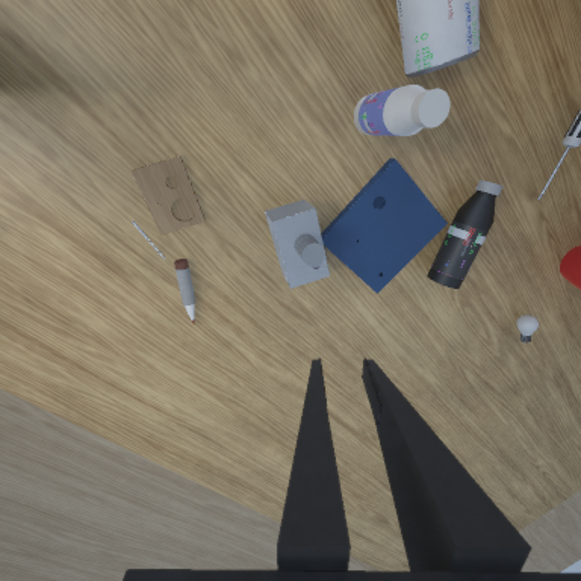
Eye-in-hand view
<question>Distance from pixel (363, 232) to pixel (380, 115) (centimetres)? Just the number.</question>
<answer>15</answer>
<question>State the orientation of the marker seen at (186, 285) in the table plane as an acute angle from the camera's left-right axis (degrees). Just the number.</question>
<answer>87</answer>
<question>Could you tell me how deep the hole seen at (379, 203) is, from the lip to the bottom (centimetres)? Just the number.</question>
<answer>1</answer>
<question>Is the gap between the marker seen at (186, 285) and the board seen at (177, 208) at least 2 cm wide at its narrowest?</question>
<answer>yes</answer>
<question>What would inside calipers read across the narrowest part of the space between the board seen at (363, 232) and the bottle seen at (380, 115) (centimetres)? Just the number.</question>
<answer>4</answer>
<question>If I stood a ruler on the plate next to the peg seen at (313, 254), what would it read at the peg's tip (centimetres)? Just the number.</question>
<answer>4</answer>
